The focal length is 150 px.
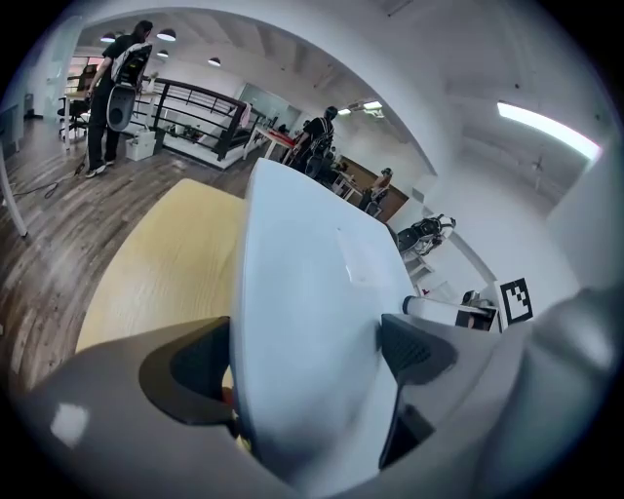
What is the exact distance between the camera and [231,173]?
2015 millimetres

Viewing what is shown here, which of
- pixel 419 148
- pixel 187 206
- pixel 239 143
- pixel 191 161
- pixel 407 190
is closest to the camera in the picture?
pixel 187 206

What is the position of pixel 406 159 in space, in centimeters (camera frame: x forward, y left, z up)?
(355.0, -290.1, 264.4)

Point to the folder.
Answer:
[302, 262]

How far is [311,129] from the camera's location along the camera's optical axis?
209.3 centimetres

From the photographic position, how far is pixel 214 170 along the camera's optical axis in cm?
183.7

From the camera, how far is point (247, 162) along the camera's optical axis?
8.933 ft

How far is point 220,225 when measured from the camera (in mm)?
278

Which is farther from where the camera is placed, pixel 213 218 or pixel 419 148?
pixel 419 148

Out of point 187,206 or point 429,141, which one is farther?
point 429,141

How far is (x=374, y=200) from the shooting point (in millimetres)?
3255

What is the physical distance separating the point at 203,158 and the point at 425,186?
13.924 feet

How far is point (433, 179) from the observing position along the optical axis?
246.8 centimetres

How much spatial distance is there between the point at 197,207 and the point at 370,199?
11.833ft

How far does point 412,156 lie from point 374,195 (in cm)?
206.6

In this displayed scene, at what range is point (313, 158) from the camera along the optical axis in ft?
7.570

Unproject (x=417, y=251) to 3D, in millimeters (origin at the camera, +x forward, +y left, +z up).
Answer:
(2103, -1789, -76)

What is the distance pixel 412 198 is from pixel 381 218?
1.076 m
